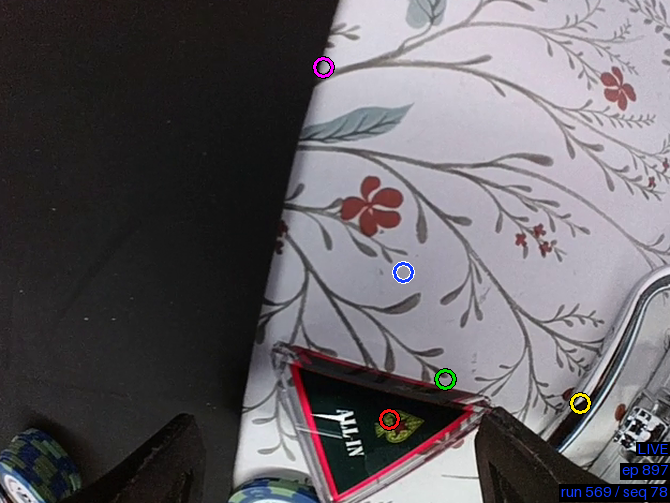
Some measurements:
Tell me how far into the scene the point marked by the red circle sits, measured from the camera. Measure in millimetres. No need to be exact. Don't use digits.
one hundred one millimetres

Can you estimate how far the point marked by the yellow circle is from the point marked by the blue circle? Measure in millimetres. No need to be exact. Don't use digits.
seventy-five millimetres

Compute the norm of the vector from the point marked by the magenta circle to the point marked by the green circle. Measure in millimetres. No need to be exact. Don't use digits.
ninety-five millimetres

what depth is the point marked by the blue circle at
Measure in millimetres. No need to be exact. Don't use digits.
ninety-seven millimetres

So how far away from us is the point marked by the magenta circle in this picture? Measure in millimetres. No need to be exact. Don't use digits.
eighty-nine millimetres

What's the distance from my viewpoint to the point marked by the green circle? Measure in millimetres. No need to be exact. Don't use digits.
one hundred two millimetres

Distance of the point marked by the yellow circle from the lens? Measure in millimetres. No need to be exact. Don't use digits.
ninety-three millimetres

